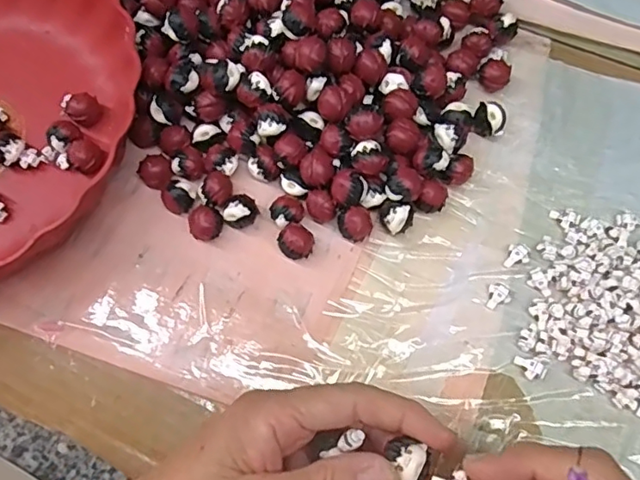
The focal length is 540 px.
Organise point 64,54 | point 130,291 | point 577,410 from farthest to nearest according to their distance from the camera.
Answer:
point 64,54
point 130,291
point 577,410

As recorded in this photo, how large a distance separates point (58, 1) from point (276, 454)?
1.114ft

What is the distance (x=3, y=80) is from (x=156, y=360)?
240mm

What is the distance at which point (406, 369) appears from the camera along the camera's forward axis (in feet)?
0.97

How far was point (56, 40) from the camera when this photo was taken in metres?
0.39

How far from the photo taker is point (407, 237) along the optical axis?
323 mm

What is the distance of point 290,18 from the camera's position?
0.31 meters

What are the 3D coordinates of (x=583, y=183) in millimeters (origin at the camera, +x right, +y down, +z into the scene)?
(161, -34, 332)

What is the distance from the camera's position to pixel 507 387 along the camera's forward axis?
0.29 metres

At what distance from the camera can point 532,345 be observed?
0.29 metres

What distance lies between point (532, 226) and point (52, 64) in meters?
0.34

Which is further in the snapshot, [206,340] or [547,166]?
[547,166]

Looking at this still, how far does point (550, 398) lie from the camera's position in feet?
0.95

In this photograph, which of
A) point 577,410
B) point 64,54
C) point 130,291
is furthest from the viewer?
point 64,54

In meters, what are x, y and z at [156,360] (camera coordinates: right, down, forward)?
(-0.091, 0.067, 0.303)

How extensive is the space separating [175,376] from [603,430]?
0.23 meters

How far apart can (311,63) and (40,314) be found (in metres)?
0.21

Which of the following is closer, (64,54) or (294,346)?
(294,346)

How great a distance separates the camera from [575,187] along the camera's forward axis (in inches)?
13.06

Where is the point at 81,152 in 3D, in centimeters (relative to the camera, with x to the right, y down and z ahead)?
(-14.4, -5.3, 33.0)

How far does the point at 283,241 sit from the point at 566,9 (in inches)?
9.49

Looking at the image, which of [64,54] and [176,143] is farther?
[64,54]

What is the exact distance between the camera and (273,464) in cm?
21.5
